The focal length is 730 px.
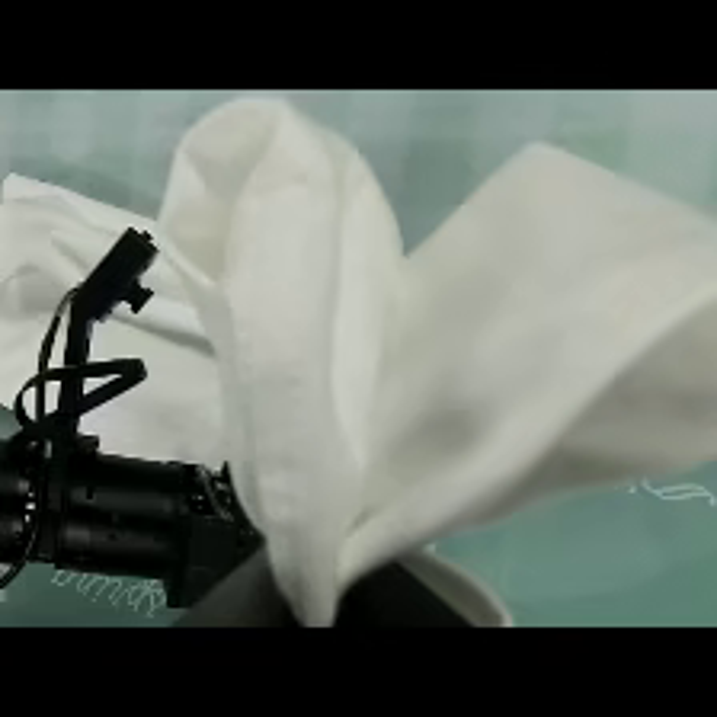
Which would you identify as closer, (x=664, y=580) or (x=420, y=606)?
(x=420, y=606)

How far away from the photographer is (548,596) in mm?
370

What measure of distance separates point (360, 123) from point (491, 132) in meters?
0.077

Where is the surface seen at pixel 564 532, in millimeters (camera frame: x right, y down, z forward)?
(128, 68, 369)

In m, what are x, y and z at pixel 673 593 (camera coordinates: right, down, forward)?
(0.169, 0.091, 0.344)

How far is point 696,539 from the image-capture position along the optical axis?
0.342m

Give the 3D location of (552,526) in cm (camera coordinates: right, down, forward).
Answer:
(12.2, 6.5, 37.2)

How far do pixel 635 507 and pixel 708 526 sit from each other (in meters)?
0.031

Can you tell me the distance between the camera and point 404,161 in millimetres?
409

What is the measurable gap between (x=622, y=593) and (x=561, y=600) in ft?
0.094

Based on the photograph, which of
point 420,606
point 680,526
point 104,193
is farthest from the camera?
point 104,193

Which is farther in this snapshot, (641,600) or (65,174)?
(65,174)

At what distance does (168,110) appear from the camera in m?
0.482

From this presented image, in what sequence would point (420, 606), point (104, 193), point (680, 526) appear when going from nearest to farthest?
point (420, 606) → point (680, 526) → point (104, 193)

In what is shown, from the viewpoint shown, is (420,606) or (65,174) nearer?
(420,606)

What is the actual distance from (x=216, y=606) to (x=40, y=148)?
48.4 centimetres

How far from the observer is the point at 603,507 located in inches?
14.23

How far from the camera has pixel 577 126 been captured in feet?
1.213

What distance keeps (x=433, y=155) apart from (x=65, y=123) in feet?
0.909

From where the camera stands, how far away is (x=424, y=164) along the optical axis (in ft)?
1.327

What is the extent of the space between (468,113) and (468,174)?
0.109 feet

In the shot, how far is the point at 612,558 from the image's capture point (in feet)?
1.175

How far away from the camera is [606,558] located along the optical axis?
0.359 meters
